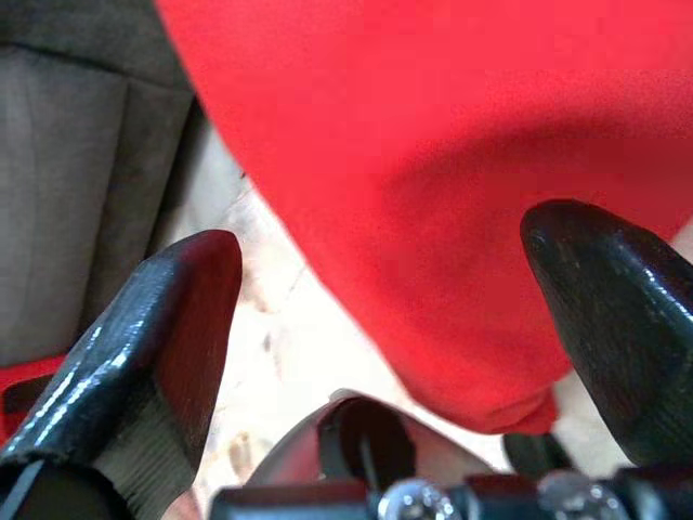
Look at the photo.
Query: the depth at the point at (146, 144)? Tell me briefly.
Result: The depth is 88.5cm.
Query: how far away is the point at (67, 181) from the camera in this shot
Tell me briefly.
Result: Looks like 83.6cm.
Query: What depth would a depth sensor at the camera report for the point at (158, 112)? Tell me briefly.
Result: 86.4cm, roughly.
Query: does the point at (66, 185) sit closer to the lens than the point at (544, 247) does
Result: no
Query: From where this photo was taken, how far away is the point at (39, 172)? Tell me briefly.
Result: About 81.1cm from the camera.
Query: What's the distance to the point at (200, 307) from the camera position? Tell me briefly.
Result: Roughly 7.0cm.
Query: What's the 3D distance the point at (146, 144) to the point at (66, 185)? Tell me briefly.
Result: I'd say 16.8cm.
